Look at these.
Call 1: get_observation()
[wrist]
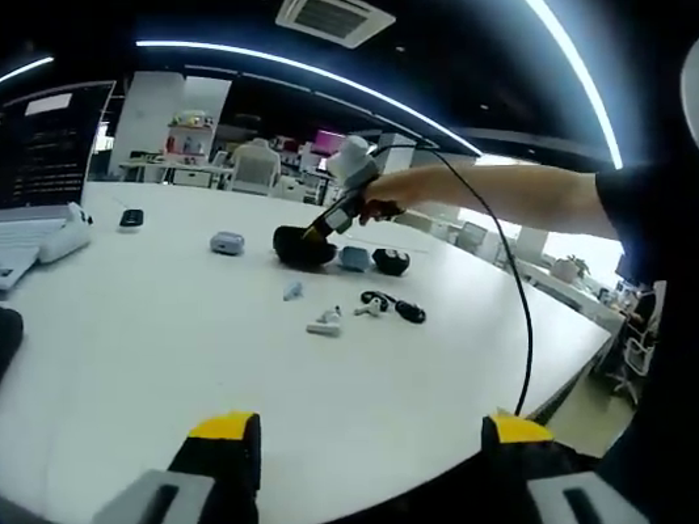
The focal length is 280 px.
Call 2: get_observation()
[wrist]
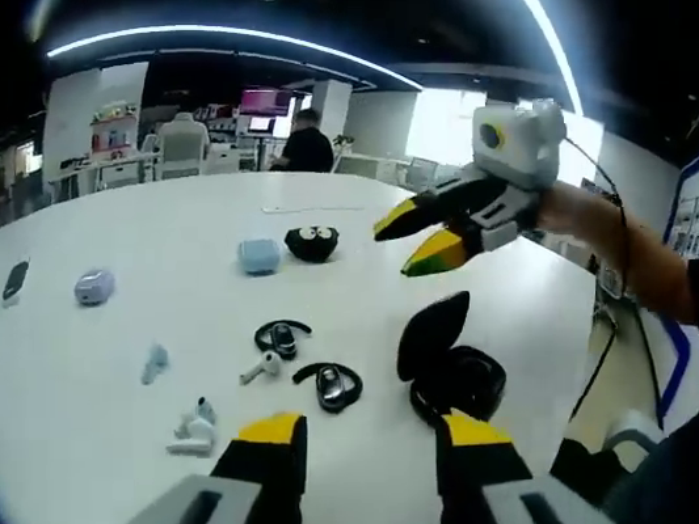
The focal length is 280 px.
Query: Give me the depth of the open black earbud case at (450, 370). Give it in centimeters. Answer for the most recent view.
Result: 18.4 cm
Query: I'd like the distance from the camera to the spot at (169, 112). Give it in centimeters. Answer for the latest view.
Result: 411.5 cm
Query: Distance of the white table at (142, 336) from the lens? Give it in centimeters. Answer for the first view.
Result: 16.4 cm
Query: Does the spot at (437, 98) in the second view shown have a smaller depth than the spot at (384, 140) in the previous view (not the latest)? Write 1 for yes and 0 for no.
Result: 1
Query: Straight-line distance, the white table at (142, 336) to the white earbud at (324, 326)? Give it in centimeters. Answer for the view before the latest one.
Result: 16.2 cm
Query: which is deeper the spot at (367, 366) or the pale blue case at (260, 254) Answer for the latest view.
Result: The pale blue case at (260, 254)
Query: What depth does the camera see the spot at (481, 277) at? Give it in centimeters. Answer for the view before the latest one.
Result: 73.1 cm
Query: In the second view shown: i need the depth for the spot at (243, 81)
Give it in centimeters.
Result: 484.7 cm
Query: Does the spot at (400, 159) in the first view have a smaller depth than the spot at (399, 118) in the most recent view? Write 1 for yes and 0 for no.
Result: 0
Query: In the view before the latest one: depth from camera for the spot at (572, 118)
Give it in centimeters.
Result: 236.6 cm
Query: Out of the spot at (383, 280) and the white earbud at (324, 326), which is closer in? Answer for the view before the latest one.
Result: The white earbud at (324, 326)
